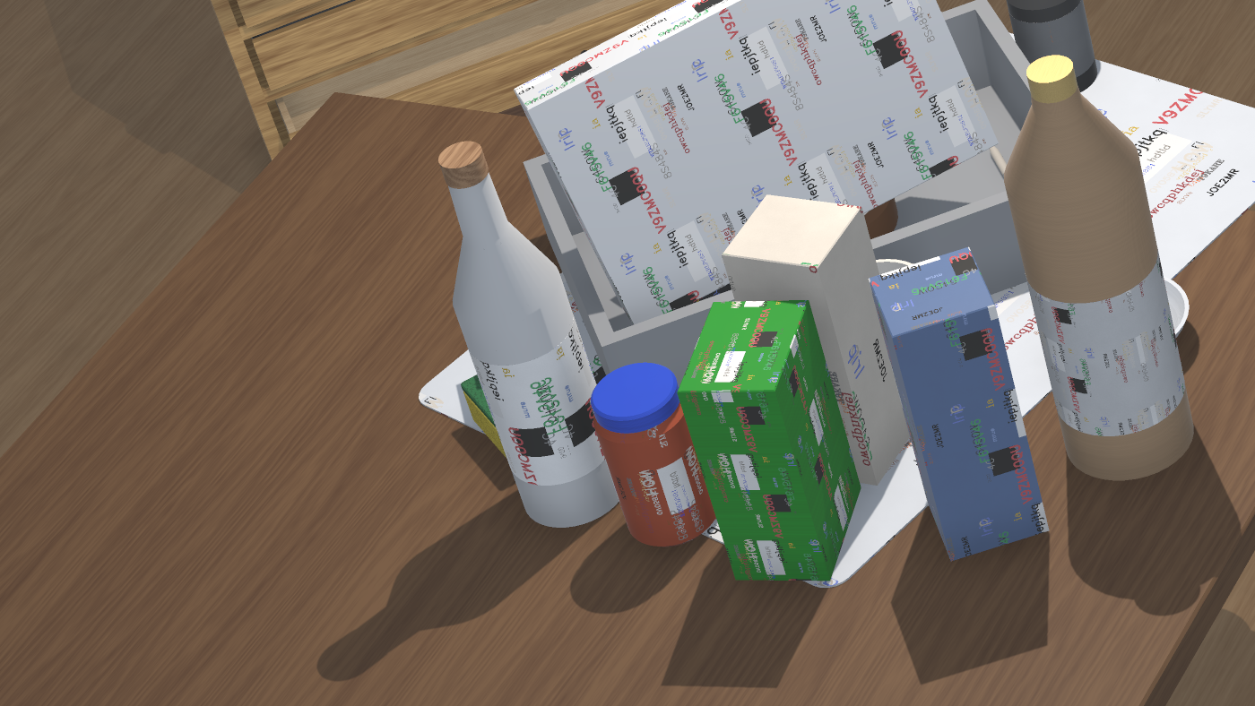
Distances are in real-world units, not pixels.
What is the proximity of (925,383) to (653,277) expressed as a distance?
332 millimetres

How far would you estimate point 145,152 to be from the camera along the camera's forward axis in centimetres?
439.6

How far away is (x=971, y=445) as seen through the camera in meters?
2.364

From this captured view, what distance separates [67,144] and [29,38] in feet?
0.935

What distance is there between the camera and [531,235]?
9.316 feet

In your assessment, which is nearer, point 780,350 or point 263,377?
point 780,350

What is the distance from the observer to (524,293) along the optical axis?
2433 mm

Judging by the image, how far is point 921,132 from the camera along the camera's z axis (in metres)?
2.608

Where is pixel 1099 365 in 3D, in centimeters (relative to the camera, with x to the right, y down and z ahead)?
(31.1, 0.8, 238.0)

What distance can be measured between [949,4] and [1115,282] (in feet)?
6.241

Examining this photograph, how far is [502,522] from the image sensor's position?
101.25 inches

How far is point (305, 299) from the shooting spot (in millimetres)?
2848

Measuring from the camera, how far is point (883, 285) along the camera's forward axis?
92.36 inches

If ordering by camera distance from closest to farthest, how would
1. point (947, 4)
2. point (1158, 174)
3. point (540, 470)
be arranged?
1. point (540, 470)
2. point (1158, 174)
3. point (947, 4)

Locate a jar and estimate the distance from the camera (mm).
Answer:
(651, 455), 2445 mm

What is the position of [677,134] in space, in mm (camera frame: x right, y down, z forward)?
(35, -155, 2568)

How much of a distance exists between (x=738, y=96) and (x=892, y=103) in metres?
0.115

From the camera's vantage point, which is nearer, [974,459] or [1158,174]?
[974,459]
